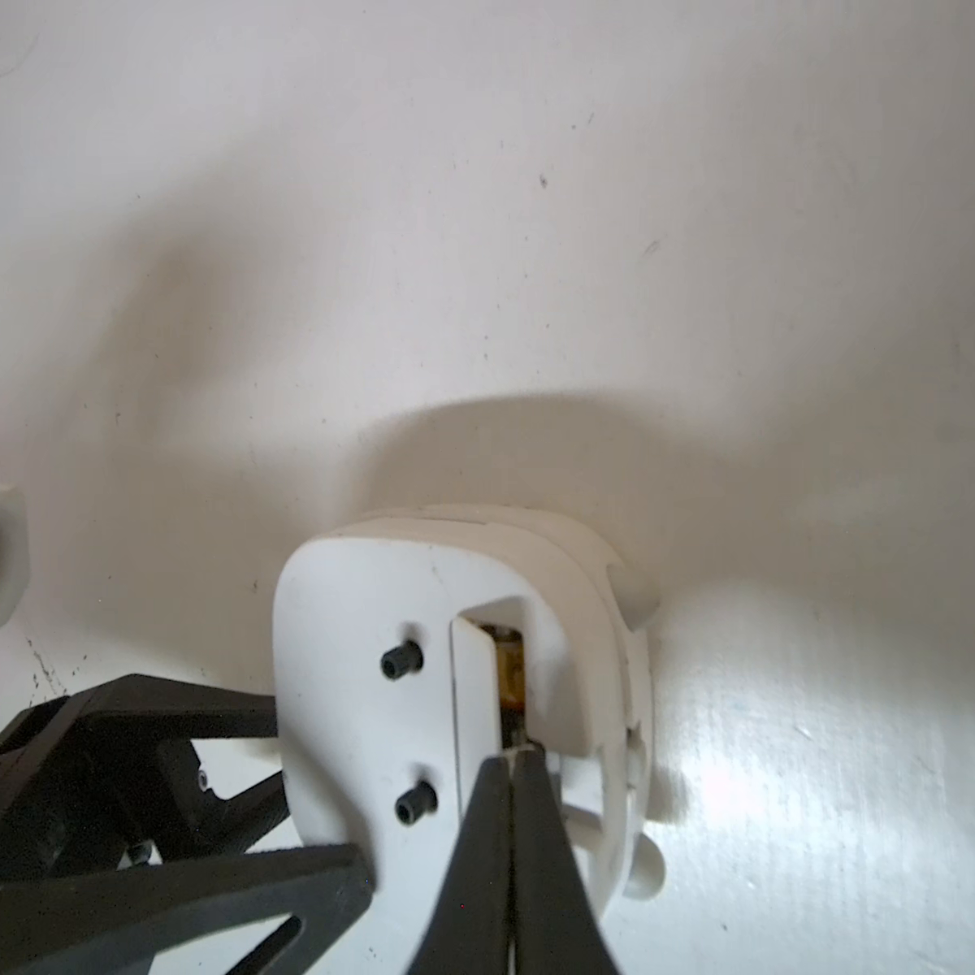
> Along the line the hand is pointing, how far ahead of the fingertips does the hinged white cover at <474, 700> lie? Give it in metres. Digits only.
0.015
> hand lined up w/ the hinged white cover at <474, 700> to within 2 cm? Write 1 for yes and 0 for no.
1
